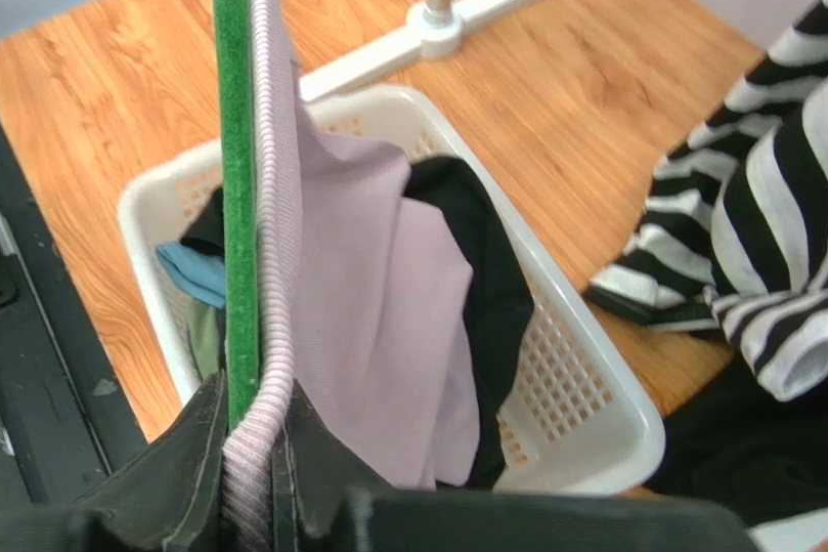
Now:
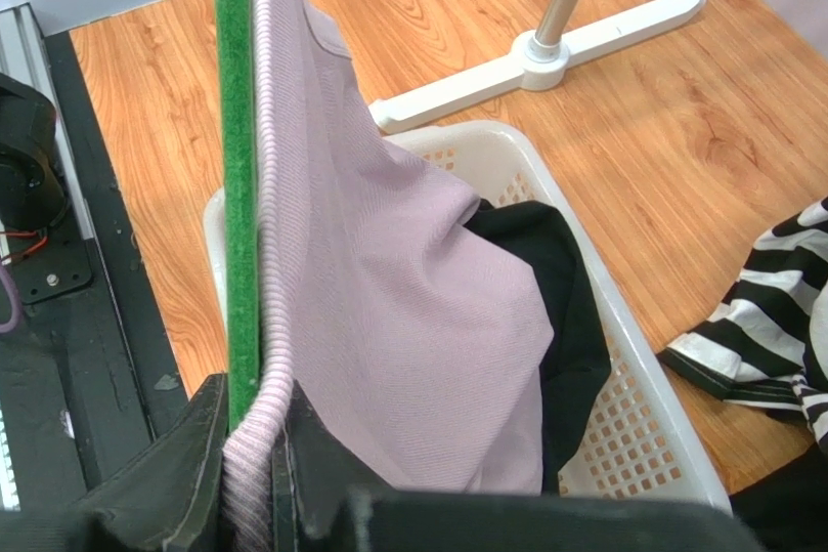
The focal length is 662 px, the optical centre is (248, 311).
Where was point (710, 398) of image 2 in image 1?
[636, 327]
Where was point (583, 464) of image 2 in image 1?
[524, 405]
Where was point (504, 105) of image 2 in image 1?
[406, 75]
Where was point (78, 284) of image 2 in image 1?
[3, 300]
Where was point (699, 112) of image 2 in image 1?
[590, 61]
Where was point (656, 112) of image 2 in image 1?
[551, 66]
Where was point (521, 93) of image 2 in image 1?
[422, 63]
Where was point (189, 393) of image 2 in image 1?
[129, 394]
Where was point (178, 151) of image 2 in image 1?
[92, 157]
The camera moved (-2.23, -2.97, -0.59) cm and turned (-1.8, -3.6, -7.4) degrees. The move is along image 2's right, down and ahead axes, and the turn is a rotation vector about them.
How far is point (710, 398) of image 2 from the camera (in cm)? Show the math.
Match in image 1: (636, 327)
Lens distortion: small
Corrected for the turn = (636, 327) rotated by (1.8, 3.6, 7.4) degrees = (689, 361)
Shift in y = 361 - 398 = -37 px
Pixels from centre = 361 - 311 = 50 px
Depth = (focal length * move down - pixels from centre * move ahead) / shift = (662 * (-2.97) - 50 * (-0.59)) / (-37) = (-1966.14 - (-29.5)) / (-37) = -1936.64 / (-37) = 52.3 cm
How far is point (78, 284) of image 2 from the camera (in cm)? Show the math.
Match in image 1: (3, 300)
Lens distortion: small
Corrected for the turn = (3, 300) rotated by (1.8, 3.6, 7.4) degrees = (53, 251)
Shift in y = 251 - 284 = -33 px
Pixels from centre = 251 - 311 = -60 px
Depth = (focal length * move down - pixels from centre * move ahead) / shift = (662 * (-2.97) - (-60) * (-0.59)) / (-33) = (-1966.14 - 35.4) / (-33) = -2001.54 / (-33) = 60.7 cm
